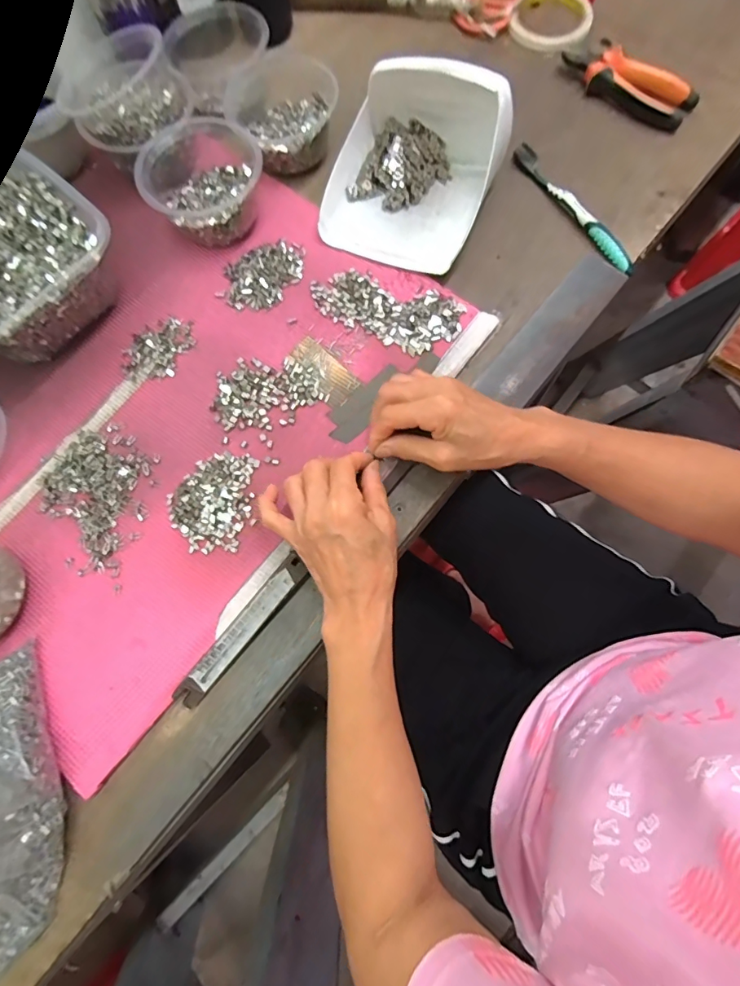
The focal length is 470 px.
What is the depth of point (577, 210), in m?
0.469
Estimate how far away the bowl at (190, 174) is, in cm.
46.2
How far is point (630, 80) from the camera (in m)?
0.497
